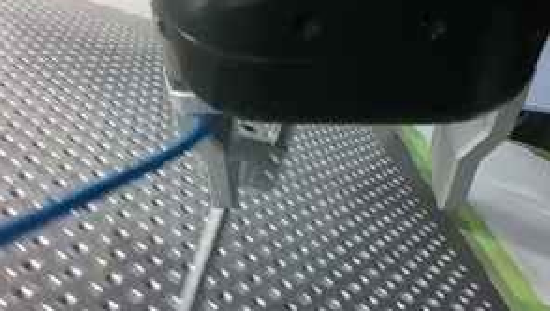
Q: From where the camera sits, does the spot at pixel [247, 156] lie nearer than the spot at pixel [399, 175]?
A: Yes
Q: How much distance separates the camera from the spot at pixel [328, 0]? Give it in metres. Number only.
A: 0.076
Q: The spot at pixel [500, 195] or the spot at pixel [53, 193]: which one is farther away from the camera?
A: spot at pixel [500, 195]
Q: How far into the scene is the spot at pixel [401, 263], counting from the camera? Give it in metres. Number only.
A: 0.417
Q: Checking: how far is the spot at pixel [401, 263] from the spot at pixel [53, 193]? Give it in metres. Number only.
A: 0.243
